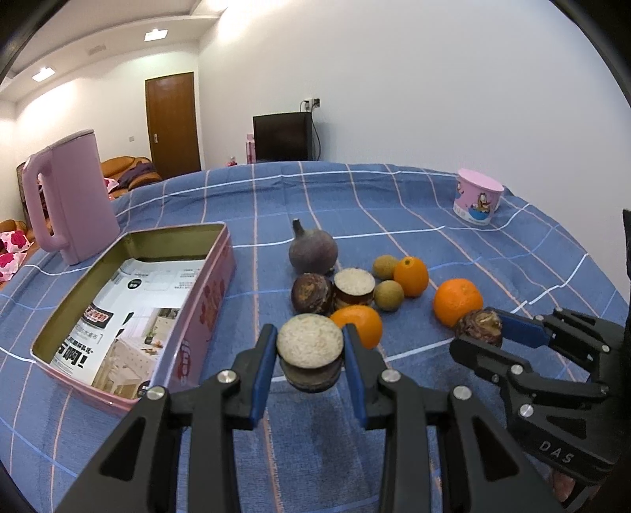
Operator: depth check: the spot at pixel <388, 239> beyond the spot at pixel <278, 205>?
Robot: No
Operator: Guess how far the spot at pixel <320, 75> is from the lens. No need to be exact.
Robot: Looks like 129 cm.
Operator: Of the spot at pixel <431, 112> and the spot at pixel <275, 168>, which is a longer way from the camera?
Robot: The spot at pixel <431, 112>, it's more distant.
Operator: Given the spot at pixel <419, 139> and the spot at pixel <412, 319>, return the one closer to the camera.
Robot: the spot at pixel <412, 319>
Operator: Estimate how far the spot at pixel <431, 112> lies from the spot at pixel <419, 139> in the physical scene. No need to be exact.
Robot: My estimate is 16 cm.
